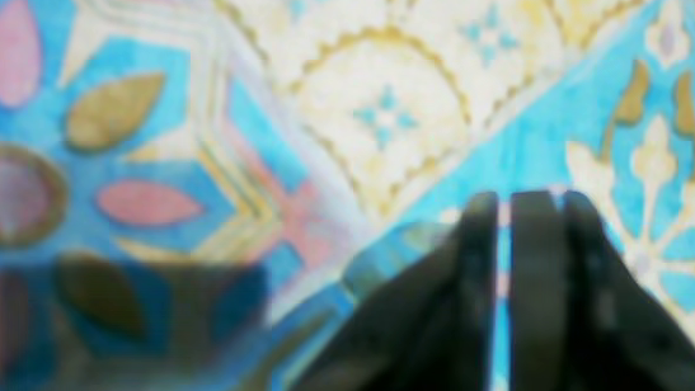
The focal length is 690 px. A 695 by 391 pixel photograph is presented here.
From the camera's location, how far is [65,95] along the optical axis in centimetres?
13.7

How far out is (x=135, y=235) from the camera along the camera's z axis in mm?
137

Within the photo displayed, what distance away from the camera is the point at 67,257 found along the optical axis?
0.447ft

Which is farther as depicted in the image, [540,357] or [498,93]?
[498,93]

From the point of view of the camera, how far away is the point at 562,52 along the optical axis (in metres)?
0.148

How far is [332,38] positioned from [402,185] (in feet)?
0.101

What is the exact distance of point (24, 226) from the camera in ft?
0.445

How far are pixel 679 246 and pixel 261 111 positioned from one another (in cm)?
9.6

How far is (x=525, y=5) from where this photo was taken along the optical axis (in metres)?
0.147

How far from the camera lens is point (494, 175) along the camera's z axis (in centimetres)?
14.5

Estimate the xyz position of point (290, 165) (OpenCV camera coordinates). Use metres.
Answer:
(-0.010, -0.005, 0.141)

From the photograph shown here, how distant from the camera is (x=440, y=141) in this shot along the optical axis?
144mm

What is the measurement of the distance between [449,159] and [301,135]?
0.029m

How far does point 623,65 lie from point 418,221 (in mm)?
59

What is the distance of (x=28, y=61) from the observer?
0.448 feet

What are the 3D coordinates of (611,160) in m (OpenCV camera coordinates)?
(0.059, -0.009, 0.149)

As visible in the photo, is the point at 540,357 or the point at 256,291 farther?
the point at 256,291

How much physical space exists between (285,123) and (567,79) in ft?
0.196

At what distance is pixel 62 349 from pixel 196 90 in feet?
0.170

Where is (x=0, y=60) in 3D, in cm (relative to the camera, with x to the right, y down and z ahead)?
(-5.5, -2.1, 13.6)
